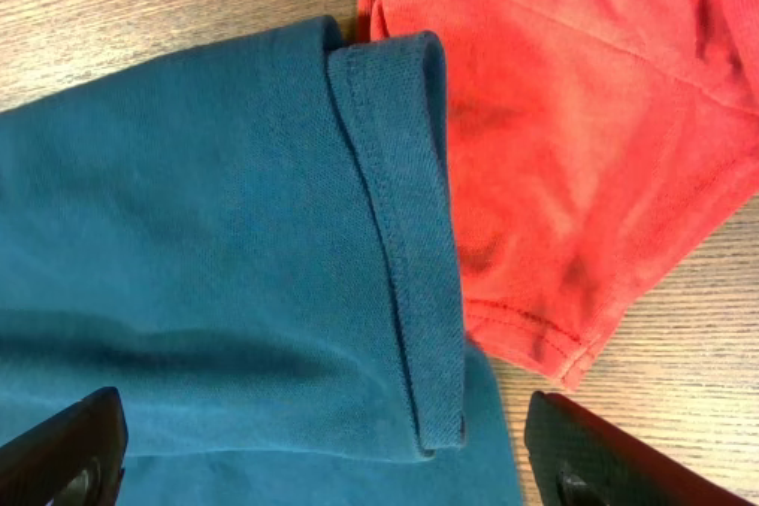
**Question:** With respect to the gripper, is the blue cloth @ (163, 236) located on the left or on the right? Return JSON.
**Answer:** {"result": "left"}

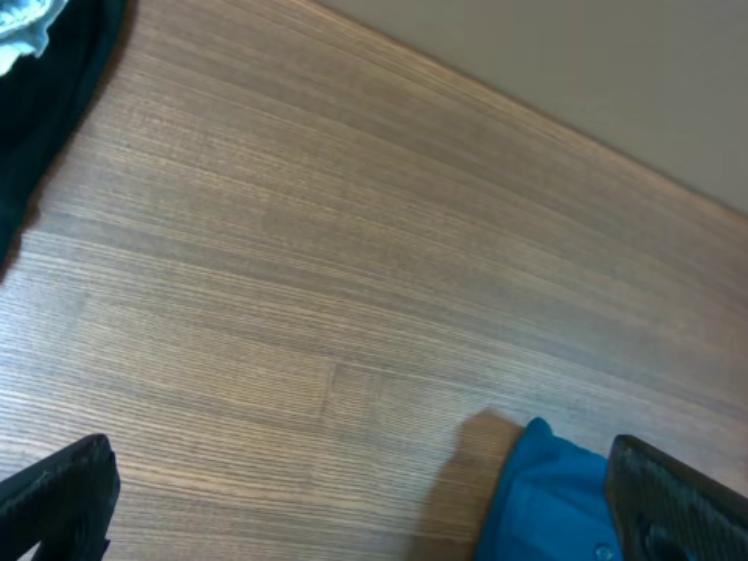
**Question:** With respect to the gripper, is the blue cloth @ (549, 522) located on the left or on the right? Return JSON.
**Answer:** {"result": "right"}

